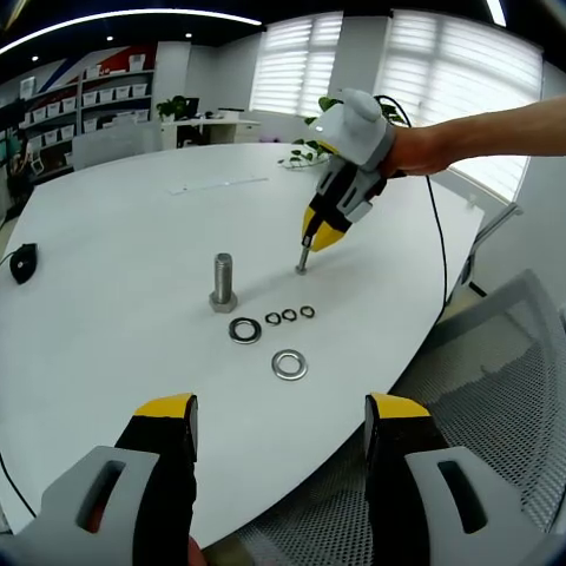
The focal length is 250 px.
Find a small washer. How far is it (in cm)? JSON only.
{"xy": [289, 376], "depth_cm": 23.3}
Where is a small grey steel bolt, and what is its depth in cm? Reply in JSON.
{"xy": [223, 300], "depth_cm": 27.9}
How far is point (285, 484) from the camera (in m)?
0.155
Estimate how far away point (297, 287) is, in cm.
33.7
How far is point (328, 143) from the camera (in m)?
0.218
